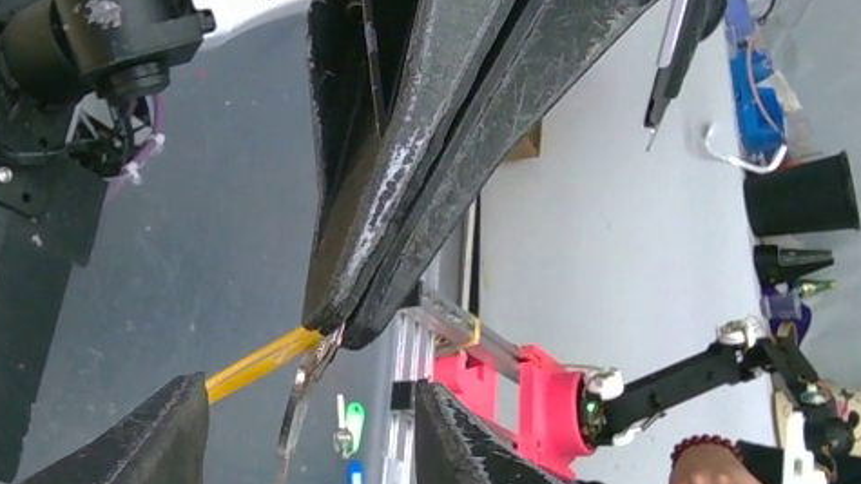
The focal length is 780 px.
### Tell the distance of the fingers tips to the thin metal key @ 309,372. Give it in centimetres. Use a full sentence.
From the end effector fingertips to the thin metal key @ 309,372 it is 0.4 centimeters.

